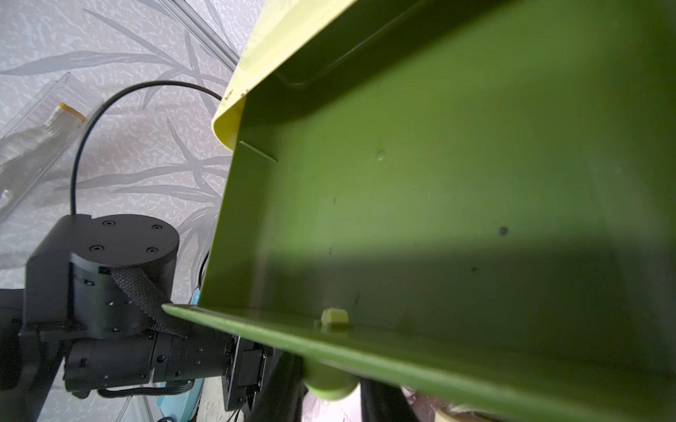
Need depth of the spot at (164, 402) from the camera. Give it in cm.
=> 43.8 cm
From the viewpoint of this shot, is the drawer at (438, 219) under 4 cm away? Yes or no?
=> No
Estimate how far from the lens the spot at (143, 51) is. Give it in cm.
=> 55.3 cm
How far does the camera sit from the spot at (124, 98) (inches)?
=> 21.1 in
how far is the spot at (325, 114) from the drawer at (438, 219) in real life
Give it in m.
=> 0.097 m
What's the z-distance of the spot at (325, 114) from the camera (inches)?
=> 6.0 in
